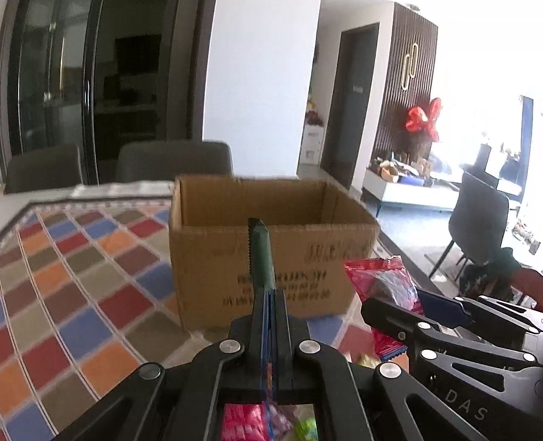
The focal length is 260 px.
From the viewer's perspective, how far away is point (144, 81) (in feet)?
8.87

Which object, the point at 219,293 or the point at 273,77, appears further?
the point at 273,77

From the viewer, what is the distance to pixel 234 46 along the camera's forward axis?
1.15m

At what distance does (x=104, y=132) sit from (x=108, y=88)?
61.2 cm

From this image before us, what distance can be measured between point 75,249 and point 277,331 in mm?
470

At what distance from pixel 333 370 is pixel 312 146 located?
3755mm

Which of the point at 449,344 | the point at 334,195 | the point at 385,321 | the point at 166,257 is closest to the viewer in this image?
the point at 449,344

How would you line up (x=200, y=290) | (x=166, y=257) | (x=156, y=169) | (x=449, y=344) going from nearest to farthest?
(x=449, y=344)
(x=200, y=290)
(x=166, y=257)
(x=156, y=169)

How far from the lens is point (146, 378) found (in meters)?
0.06

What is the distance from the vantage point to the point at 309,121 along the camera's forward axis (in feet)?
11.58

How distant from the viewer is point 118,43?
7.462ft

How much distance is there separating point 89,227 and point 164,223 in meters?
0.17

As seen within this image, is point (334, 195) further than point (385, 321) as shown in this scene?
Yes

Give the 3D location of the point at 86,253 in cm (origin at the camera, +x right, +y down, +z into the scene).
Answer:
(-33.7, 5.6, 38.0)

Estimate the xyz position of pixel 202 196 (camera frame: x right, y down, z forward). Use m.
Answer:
(-0.096, -0.034, 0.353)

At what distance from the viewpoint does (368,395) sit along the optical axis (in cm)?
6.0

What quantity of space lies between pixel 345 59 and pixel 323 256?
3.53 meters

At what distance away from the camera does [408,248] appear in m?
1.94

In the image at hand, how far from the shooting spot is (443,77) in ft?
7.05

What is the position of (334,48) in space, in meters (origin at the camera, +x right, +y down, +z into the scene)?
(0.880, -2.416, 2.981)

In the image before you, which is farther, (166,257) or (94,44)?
(94,44)

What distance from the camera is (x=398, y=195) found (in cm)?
230.4

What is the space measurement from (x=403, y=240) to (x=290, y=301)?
209.9 centimetres
